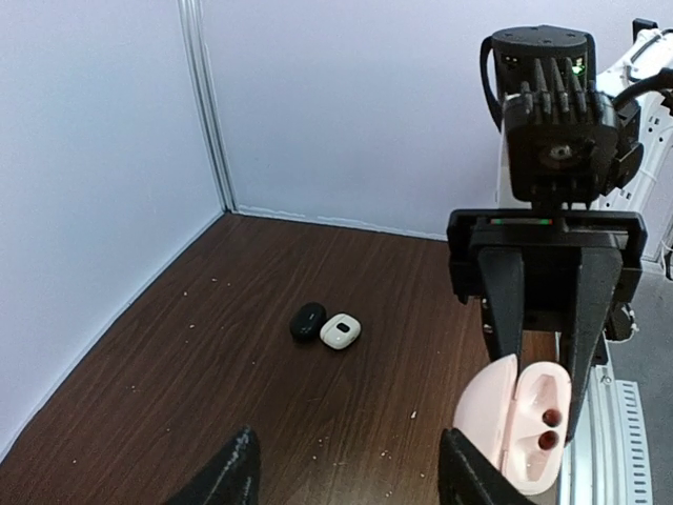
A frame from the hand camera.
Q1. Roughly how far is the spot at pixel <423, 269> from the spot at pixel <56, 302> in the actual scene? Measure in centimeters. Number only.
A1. 62.0

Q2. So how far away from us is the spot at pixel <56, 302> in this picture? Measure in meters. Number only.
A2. 0.437

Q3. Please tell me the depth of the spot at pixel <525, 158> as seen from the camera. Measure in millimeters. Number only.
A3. 100

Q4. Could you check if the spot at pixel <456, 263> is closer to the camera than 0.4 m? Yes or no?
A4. Yes.

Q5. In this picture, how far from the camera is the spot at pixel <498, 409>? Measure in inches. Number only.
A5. 3.9

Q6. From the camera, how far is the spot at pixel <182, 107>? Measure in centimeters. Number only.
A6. 64.7

